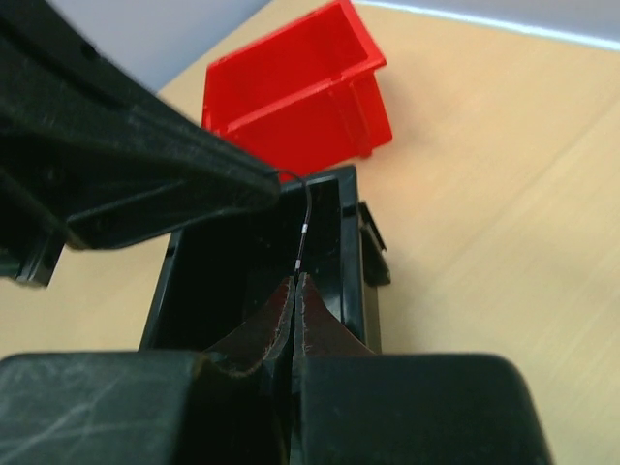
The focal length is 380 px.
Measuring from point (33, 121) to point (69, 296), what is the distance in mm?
326

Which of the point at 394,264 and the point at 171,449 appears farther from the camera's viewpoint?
the point at 394,264

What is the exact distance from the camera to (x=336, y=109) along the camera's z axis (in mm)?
277

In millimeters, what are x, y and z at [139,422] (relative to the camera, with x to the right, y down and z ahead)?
(-14, 15, 30)

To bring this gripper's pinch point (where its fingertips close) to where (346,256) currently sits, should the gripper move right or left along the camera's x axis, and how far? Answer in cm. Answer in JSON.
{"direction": "right", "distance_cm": 2.1}

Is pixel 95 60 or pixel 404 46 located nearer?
pixel 95 60

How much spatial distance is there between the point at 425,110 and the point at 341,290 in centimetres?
21.5

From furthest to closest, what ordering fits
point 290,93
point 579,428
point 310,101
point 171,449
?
1. point 290,93
2. point 310,101
3. point 579,428
4. point 171,449

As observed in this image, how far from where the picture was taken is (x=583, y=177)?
23.4cm

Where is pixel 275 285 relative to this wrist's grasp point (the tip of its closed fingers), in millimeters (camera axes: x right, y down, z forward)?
(-21, 17, 130)

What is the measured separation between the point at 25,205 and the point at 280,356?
0.11 meters

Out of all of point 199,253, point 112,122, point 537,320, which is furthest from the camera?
point 199,253

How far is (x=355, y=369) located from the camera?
3.3cm

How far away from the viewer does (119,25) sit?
1.759 ft

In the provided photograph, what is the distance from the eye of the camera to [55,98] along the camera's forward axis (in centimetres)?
11.0

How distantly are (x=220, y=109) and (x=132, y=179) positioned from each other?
258 millimetres

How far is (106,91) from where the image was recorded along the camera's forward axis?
12.3 centimetres

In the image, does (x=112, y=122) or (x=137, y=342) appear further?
(x=137, y=342)

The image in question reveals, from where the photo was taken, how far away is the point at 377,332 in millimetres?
219

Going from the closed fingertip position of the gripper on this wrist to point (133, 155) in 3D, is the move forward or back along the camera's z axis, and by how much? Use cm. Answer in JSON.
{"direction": "back", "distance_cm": 2.4}

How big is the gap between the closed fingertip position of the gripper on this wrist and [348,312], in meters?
0.03

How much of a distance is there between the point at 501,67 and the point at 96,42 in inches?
20.67

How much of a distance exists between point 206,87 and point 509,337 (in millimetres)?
326

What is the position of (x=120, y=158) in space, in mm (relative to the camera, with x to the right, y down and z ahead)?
(-66, -26, 131)

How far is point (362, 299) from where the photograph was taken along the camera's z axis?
6.52 inches

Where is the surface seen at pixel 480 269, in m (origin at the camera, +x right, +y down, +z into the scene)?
(0.101, 0.021, 0.228)

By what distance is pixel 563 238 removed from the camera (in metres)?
0.22
